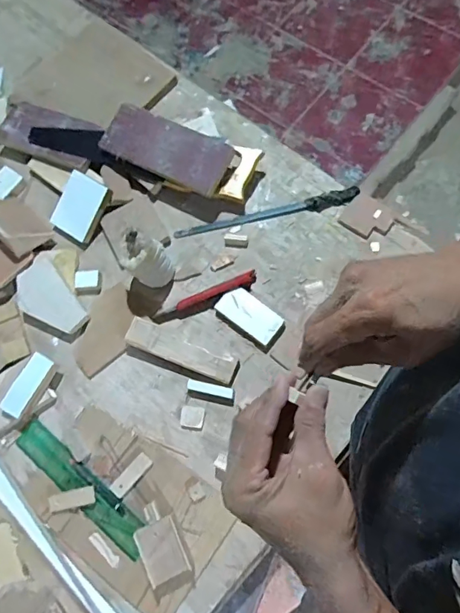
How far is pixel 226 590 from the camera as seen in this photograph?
0.613 metres

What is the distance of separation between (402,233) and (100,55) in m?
0.655

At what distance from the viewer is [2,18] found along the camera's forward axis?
94.3 centimetres

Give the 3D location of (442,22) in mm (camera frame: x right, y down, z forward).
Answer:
(723, -965, 1548)

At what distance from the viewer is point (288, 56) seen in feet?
5.069

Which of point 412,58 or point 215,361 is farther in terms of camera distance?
point 412,58

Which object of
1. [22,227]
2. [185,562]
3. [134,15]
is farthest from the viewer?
[134,15]

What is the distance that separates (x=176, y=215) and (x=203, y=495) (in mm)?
449

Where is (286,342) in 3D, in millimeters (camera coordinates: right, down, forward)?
(86, 55, 695)

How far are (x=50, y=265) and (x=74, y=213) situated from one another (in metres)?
0.098

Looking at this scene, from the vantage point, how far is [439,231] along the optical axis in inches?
58.39

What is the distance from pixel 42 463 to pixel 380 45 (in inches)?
63.02

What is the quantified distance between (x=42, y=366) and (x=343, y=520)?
540mm

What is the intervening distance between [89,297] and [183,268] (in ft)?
0.526

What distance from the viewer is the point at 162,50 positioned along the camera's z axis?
5.322ft

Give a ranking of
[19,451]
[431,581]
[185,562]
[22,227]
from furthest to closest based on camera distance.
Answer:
[22,227], [19,451], [185,562], [431,581]

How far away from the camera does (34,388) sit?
680 mm

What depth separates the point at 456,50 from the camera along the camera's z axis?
5.022 feet

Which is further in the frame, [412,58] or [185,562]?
[412,58]

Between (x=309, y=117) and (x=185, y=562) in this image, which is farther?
(x=309, y=117)

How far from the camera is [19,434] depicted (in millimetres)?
695

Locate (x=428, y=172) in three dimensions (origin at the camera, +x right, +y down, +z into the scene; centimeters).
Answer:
(64.7, -43.8, 148.7)

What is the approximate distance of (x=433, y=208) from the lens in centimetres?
147.5
